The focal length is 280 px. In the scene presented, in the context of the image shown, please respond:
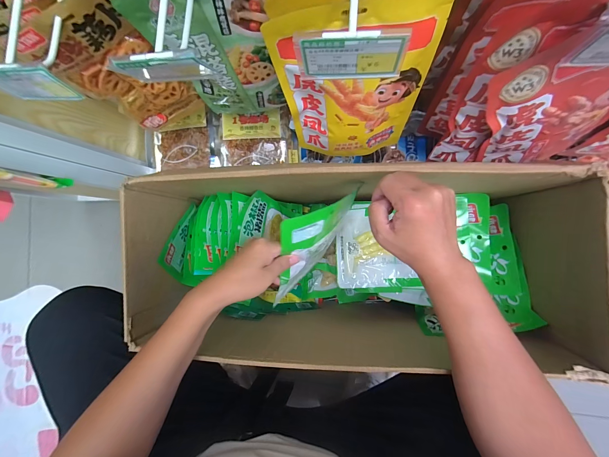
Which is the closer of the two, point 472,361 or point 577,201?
point 472,361

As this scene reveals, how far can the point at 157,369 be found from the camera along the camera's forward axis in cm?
29.5

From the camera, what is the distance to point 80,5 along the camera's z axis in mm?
283

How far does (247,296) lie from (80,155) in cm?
46.8

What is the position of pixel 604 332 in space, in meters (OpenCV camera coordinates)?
(0.327, 0.113, 0.300)

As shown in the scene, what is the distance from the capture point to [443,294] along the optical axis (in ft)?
0.947

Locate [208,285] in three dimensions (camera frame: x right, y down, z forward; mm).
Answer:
(-116, 68, 331)

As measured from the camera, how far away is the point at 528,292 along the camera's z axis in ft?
1.424

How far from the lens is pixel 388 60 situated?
203 millimetres

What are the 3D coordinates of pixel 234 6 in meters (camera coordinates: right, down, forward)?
(-0.074, -0.233, 0.290)

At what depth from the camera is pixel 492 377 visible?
0.860 ft

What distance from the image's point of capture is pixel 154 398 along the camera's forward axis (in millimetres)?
293

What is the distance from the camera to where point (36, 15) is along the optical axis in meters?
0.283

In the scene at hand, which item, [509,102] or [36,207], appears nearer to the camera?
[509,102]

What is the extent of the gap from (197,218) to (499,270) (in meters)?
0.554

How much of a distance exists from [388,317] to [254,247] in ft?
1.195

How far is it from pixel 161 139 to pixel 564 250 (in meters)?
0.762

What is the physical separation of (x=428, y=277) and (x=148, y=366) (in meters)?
0.313

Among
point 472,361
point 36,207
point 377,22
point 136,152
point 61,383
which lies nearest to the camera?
point 377,22

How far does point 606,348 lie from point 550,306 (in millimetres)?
100

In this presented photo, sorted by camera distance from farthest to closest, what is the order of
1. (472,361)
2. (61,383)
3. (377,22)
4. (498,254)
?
(498,254) > (61,383) > (472,361) > (377,22)

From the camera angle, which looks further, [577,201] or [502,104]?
[577,201]

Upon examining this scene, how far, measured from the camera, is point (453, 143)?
36.2cm
